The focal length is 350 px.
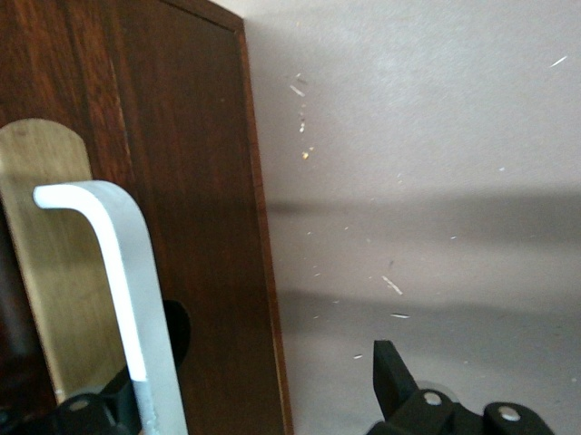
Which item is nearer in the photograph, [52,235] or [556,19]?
[52,235]

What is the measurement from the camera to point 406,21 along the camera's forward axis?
194 mm

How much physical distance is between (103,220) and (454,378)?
233 millimetres

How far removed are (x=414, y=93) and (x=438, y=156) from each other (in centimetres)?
3.9

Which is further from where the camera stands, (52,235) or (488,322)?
(488,322)

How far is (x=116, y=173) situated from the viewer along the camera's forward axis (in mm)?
144

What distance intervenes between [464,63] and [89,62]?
180 mm

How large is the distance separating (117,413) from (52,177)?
0.082 metres

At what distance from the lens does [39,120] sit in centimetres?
11.7

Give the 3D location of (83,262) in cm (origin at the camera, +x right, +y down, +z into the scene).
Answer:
(-7.7, 1.5, 12.9)

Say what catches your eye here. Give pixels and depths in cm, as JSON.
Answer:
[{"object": "handle", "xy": [135, 300], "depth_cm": 10.9}, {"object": "brass plate", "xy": [45, 272], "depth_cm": 11.7}]

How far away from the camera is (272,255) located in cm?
26.9

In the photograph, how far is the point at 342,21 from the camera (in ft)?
0.682

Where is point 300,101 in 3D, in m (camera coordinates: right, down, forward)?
(0.004, -0.079, 0.231)

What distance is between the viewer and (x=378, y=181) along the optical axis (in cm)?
22.2

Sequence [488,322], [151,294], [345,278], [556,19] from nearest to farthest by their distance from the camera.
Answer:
[151,294] < [556,19] < [488,322] < [345,278]

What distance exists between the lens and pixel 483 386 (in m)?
0.226

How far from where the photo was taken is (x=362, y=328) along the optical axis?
0.827ft
